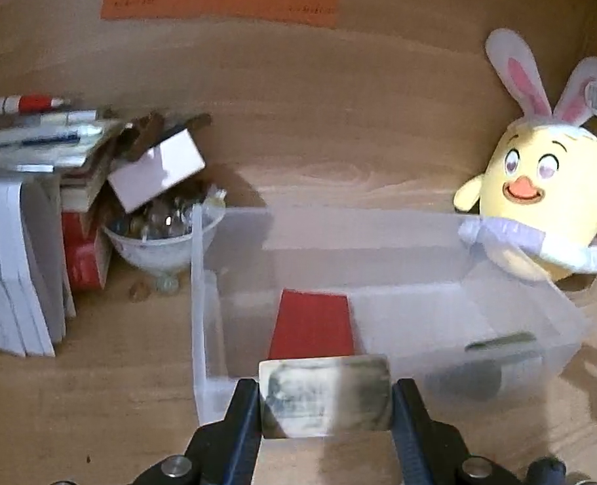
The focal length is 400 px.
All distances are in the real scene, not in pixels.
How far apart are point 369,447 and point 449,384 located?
0.210 ft

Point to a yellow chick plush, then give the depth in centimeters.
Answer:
(547, 187), 33.5 centimeters

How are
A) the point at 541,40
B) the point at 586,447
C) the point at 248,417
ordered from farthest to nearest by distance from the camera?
the point at 541,40, the point at 586,447, the point at 248,417

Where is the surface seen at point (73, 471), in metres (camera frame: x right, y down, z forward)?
(-0.133, 0.125, 0.177)

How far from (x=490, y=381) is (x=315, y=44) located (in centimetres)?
31.5

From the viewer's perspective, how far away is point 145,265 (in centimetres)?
31.1

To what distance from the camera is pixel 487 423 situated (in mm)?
236

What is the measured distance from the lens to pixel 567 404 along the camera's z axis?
25.2 cm

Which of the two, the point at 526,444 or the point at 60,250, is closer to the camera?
the point at 526,444

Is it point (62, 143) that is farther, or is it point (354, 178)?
point (354, 178)

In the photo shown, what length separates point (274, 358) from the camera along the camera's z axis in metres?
0.234

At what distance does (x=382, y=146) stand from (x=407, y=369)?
0.950 ft

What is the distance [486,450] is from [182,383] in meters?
0.207

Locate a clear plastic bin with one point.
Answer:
(224,338)

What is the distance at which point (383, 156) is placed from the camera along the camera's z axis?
16.64 inches

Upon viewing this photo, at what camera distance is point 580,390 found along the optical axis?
0.867 feet

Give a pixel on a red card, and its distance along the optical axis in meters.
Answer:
(314, 326), 0.282 meters

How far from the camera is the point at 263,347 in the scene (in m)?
0.280

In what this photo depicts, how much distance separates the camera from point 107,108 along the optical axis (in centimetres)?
32.2

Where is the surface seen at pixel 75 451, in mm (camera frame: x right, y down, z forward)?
(-136, 118, 189)
